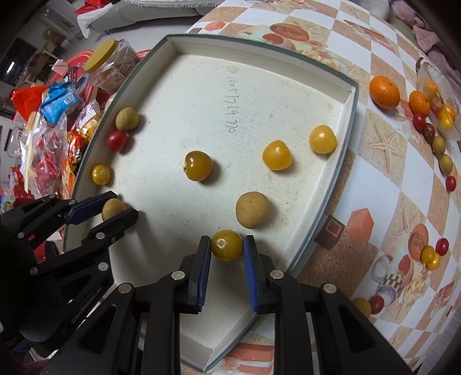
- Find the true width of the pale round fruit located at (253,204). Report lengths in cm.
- 2.3cm
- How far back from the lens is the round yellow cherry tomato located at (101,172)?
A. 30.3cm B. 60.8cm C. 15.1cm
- C. 15.1cm
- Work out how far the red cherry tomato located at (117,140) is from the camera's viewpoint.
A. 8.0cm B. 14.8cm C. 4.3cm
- B. 14.8cm
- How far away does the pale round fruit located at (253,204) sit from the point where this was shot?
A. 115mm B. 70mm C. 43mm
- A. 115mm
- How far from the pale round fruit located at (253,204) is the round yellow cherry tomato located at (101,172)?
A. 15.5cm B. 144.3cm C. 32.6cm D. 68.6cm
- A. 15.5cm
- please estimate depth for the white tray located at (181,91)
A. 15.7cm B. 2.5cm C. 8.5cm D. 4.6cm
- A. 15.7cm
